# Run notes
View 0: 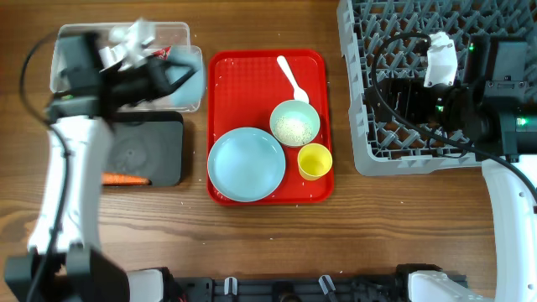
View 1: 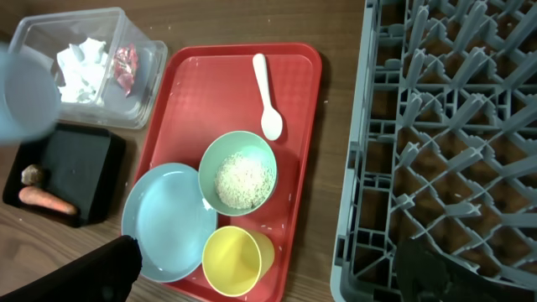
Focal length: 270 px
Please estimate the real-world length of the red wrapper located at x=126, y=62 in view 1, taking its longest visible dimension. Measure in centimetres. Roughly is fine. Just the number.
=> 8
